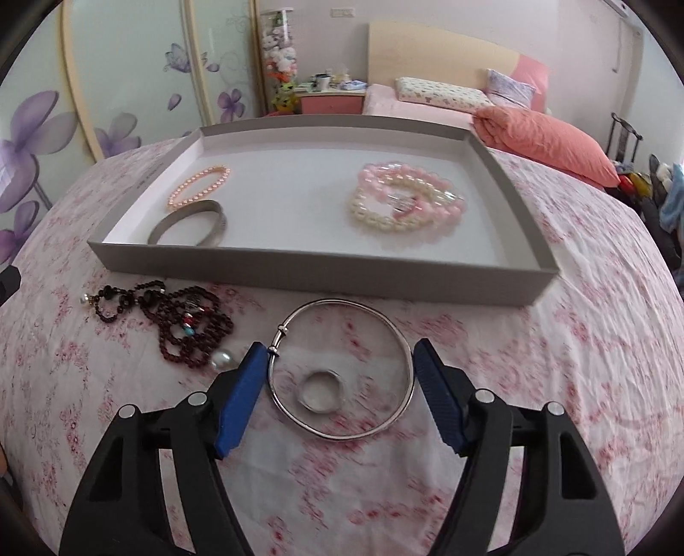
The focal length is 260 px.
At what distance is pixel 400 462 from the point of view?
0.091 meters

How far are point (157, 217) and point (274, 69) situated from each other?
2.022m

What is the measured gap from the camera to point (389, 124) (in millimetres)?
247

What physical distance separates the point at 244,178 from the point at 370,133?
141mm

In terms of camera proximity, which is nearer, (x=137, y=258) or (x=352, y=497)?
(x=352, y=497)

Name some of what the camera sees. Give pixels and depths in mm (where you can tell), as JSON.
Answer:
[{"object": "shallow grey tray", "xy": [299, 270], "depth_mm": 128}, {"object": "grey bangle", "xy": [188, 225]}, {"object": "dark red bead necklace", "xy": [188, 321]}, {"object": "pink bead bracelet", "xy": [201, 188]}, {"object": "small ring", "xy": [322, 391]}, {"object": "thin silver bangle", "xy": [342, 368]}]

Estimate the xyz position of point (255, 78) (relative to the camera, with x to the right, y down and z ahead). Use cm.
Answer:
(-69.3, -160.8, 159.7)

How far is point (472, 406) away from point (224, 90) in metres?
1.922

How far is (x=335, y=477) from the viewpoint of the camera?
0.286 ft

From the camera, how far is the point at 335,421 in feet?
0.339

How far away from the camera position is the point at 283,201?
19.8 centimetres

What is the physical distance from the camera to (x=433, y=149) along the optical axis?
25.1cm

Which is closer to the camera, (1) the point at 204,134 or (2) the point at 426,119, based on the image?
(1) the point at 204,134

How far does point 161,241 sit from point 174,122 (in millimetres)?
1332

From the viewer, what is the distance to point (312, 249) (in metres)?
0.166

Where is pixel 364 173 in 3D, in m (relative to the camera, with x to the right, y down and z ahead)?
(0.017, -0.079, 0.189)

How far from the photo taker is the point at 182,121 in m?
1.043

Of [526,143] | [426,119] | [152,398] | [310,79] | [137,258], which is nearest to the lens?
[152,398]
